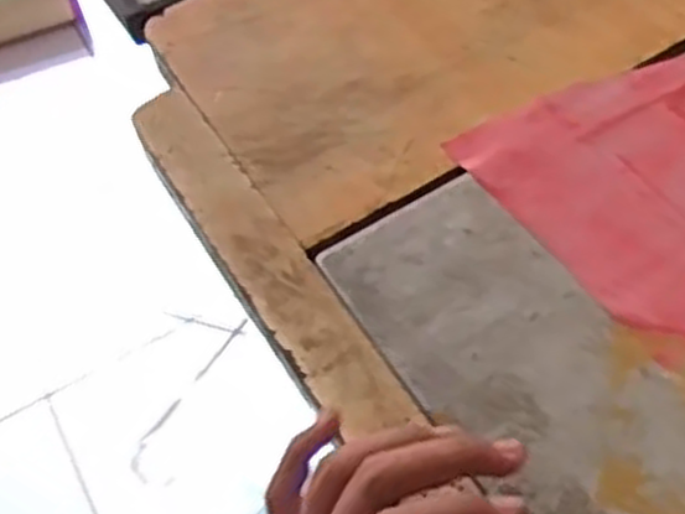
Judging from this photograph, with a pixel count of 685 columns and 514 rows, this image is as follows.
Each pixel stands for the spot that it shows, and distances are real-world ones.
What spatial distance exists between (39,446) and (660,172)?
1211 mm

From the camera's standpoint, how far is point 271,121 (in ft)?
1.832

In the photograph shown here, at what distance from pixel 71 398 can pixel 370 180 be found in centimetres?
110.9

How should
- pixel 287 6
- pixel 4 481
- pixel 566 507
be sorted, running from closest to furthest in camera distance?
pixel 566 507 < pixel 287 6 < pixel 4 481

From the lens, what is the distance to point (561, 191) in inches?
19.73

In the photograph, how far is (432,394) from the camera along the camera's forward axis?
44.5 centimetres

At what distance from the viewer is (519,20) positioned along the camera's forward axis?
58.6 cm

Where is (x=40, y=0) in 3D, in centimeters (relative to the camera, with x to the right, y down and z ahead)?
(-61.3, -53.2, 208.5)

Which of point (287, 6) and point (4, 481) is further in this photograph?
point (4, 481)

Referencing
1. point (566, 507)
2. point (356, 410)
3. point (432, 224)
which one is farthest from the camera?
point (432, 224)

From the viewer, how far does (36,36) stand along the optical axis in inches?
81.91

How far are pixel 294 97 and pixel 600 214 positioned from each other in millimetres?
188

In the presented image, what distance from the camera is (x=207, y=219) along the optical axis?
52.8cm

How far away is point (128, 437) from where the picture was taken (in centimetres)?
148.3

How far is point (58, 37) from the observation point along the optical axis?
2.069m

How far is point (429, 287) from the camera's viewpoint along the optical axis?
1.560ft

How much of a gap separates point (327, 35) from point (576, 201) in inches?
7.80

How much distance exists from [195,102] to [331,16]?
0.343ft

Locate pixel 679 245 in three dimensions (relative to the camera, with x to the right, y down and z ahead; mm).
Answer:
(165, -5, 469)

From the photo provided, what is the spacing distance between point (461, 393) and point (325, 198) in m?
0.129

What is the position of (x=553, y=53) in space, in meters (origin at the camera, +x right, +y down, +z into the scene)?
(0.125, -0.120, 0.566)

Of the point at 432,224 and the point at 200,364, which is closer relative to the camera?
the point at 432,224

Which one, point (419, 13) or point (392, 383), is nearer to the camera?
point (392, 383)
